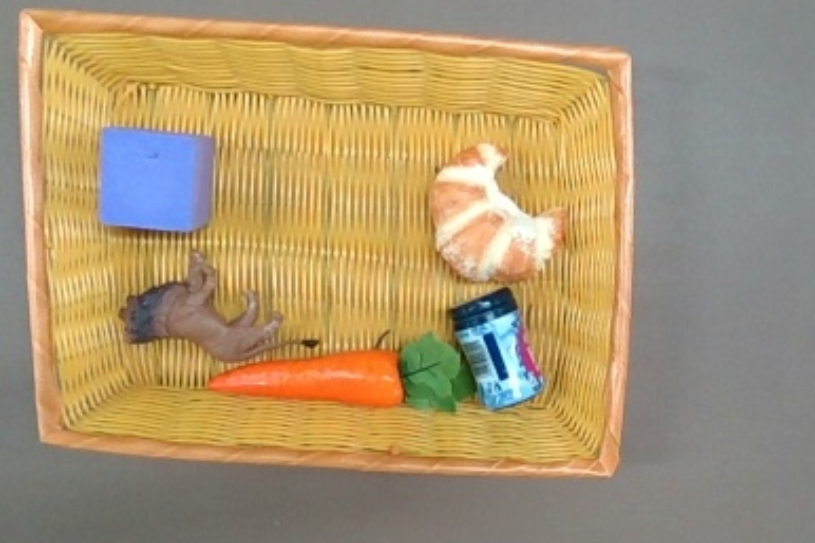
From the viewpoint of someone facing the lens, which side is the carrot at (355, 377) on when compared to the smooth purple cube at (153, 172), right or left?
left
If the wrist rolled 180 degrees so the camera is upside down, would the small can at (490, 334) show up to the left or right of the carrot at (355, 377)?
left
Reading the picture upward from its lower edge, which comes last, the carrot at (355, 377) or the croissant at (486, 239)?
the croissant
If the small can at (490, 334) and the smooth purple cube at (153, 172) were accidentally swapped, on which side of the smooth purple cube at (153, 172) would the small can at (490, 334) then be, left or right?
left
